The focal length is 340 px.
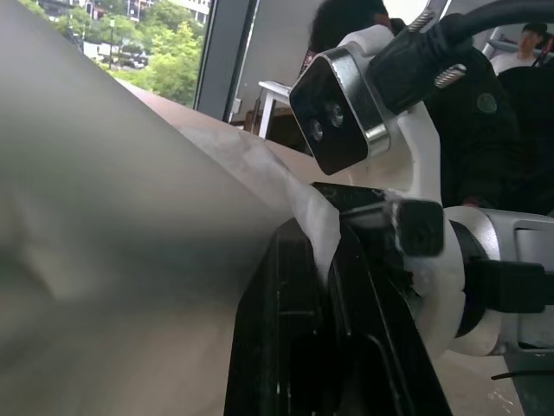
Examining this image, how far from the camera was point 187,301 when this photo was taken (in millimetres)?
86

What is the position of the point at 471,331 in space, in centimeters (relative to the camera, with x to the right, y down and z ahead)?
(7.6, 4.8, 13.3)

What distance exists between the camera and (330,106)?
0.398 ft

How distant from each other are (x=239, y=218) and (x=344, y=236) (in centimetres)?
2.4

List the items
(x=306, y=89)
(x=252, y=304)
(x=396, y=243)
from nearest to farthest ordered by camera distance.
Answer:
1. (x=252, y=304)
2. (x=396, y=243)
3. (x=306, y=89)

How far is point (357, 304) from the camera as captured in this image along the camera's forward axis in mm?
60

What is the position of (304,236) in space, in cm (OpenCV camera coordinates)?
(0.6, 0.6, 7.5)

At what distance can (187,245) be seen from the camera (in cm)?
8.3

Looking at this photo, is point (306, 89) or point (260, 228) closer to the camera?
point (260, 228)

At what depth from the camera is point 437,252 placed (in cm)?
9.0

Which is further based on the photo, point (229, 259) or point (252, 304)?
point (229, 259)

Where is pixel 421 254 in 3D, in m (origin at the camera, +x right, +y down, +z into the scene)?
(0.037, 0.011, 0.088)

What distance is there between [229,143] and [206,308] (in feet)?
0.139

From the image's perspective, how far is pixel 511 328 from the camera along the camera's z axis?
126 mm

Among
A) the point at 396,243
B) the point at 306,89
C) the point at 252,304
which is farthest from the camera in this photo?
the point at 306,89

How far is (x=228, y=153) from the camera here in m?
0.083

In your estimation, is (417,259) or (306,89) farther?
(306,89)

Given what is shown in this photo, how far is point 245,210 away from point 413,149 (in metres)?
0.071

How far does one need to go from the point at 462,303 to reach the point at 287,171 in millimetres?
79

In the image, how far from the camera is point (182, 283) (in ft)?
0.278

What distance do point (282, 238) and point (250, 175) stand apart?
1.7 centimetres

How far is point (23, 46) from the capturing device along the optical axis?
0.073 m
